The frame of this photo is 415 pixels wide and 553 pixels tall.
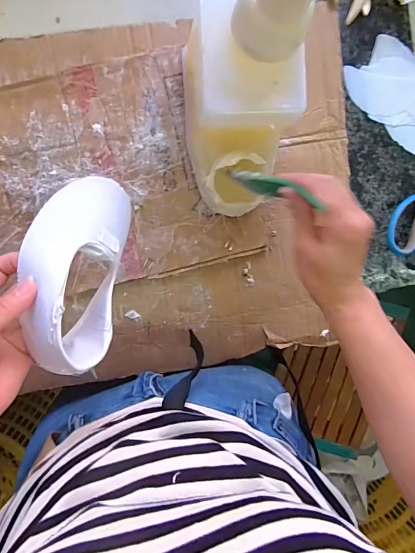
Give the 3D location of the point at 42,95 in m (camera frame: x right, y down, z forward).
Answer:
(-0.196, -0.216, 0.445)

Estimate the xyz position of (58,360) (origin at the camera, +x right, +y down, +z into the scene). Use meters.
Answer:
(-0.117, 0.065, 0.303)

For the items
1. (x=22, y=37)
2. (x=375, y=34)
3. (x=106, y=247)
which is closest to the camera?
(x=106, y=247)

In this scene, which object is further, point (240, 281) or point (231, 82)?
point (240, 281)

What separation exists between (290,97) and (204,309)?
0.896 feet

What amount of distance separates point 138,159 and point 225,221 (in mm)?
132

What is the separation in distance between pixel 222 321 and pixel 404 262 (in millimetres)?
257

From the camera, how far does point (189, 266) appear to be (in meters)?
0.50

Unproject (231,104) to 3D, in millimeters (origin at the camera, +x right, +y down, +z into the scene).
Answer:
(22, -168, 376)

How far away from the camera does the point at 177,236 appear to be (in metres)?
0.49

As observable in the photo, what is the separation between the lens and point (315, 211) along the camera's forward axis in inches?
13.87

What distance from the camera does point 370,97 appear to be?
508mm

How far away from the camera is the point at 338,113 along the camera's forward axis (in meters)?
0.50

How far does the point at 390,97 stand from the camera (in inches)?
20.07

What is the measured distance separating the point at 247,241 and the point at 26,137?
0.30 meters

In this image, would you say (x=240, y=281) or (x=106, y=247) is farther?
(x=240, y=281)

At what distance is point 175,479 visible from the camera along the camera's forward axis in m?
0.31

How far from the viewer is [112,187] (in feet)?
1.14

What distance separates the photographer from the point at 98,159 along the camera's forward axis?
0.46m

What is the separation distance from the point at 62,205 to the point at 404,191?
0.44 metres

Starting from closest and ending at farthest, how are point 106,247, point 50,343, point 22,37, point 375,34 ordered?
point 50,343
point 106,247
point 22,37
point 375,34

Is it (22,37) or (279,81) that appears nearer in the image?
(279,81)

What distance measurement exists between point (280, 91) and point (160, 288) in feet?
0.88
